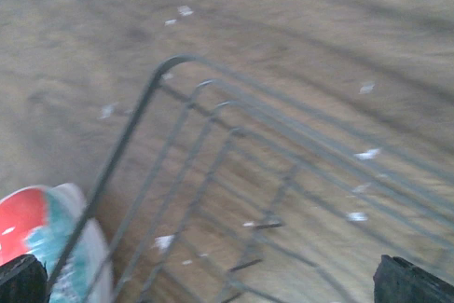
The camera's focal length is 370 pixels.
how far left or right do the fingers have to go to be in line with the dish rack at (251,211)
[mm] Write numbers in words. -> thirty-five millimetres right
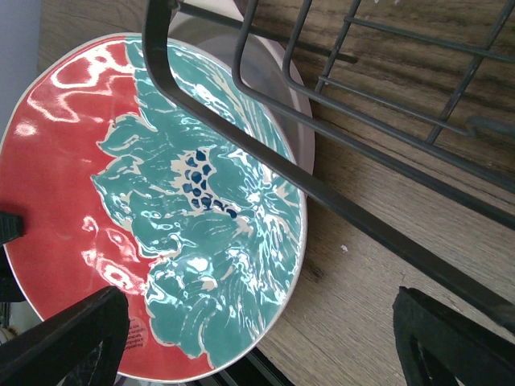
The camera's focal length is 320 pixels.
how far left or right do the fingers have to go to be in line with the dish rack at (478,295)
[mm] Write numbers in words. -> forty-five millimetres right
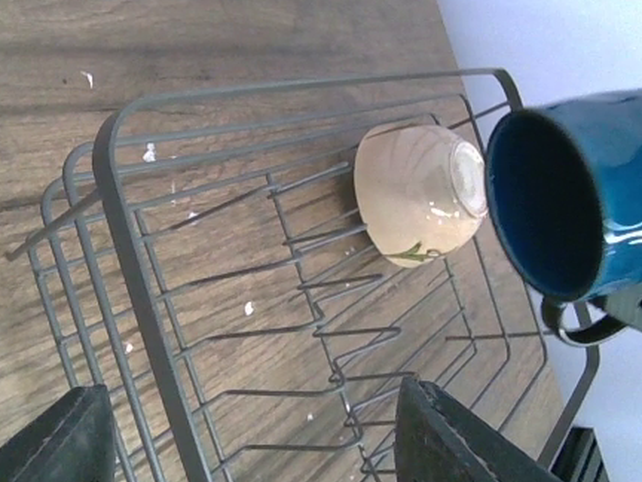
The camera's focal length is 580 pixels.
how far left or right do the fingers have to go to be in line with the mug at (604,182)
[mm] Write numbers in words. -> one hundred thirty-seven millimetres right
